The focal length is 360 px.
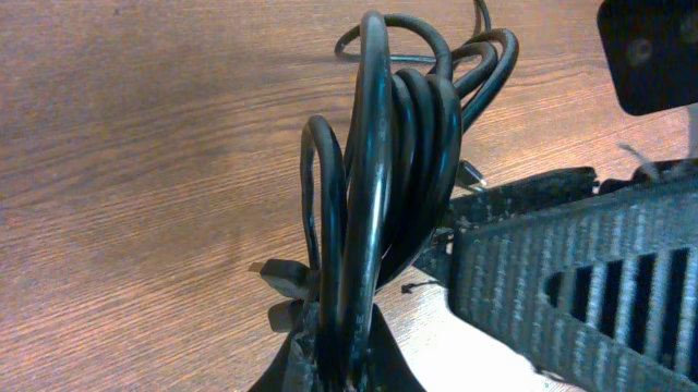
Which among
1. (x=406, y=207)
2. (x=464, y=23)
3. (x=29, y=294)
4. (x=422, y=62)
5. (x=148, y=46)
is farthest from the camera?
(x=464, y=23)

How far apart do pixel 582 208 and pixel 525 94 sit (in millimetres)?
336

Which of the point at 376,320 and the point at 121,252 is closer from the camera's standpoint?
the point at 376,320

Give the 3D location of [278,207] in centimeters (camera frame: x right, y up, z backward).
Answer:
(-4.5, -0.7, -22.5)

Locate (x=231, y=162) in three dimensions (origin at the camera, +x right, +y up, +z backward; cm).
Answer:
(-7.4, 2.2, -22.2)

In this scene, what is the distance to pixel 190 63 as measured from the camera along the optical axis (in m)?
0.23

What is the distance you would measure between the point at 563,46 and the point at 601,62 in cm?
6.5

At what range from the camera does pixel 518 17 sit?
1.262 feet

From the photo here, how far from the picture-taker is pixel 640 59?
4.81 inches

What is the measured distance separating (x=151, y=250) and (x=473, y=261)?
183 mm

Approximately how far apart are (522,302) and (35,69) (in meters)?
0.26

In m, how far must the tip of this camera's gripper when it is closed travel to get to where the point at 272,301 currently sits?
0.12

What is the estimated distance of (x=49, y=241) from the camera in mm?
176

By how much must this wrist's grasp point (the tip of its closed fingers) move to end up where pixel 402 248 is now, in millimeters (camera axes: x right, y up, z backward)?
(13, 21, 12)

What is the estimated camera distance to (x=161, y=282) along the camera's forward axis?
19.0 cm

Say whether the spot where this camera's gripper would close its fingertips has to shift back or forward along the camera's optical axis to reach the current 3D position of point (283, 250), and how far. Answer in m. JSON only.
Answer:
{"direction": "forward", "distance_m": 0.124}

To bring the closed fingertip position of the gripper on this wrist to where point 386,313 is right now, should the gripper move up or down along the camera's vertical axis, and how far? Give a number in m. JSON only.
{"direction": "down", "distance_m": 0.043}

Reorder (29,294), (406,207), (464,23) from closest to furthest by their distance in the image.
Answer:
(406,207), (29,294), (464,23)

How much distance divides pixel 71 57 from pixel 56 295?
135 mm

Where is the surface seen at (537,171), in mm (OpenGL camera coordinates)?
(173, 24, -327)

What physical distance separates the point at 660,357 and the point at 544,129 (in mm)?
333

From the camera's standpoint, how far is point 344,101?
0.27m

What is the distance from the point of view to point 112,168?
0.20 metres

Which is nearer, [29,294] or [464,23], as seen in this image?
[29,294]

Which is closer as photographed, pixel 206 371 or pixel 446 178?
pixel 446 178

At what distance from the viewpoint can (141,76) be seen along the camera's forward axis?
0.22 metres

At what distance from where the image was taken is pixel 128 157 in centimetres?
20.0
